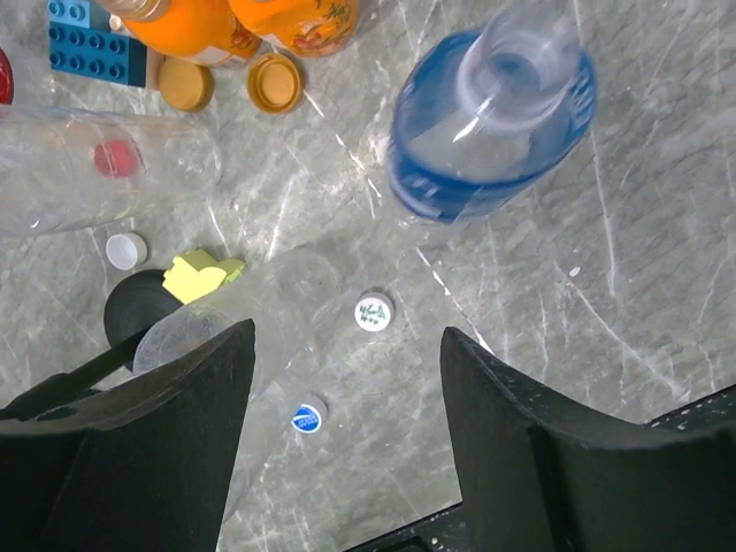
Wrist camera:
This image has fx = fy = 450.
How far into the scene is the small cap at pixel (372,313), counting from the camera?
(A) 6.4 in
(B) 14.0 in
(B) 14.0 in

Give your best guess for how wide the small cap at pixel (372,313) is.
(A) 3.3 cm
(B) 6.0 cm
(A) 3.3 cm

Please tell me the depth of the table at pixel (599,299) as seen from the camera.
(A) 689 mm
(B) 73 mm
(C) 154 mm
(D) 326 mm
(D) 326 mm

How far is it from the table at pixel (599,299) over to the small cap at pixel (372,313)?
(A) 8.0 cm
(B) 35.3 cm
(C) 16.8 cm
(C) 16.8 cm

